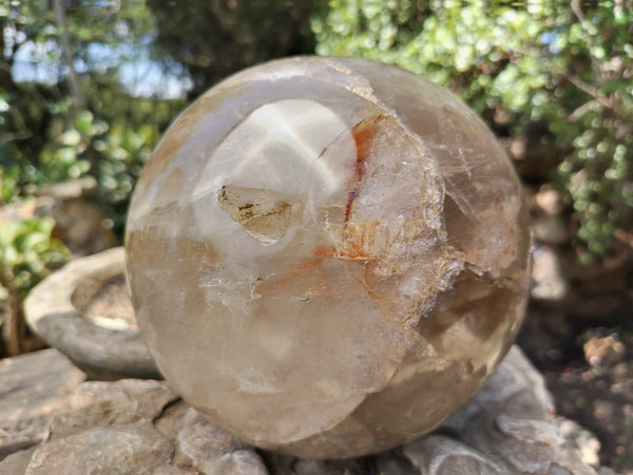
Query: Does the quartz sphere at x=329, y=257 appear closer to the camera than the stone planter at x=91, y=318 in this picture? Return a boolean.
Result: true
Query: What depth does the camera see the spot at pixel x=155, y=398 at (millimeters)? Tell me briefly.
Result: Around 452 mm.
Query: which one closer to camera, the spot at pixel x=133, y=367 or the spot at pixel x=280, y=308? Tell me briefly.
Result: Should be the spot at pixel x=280, y=308.
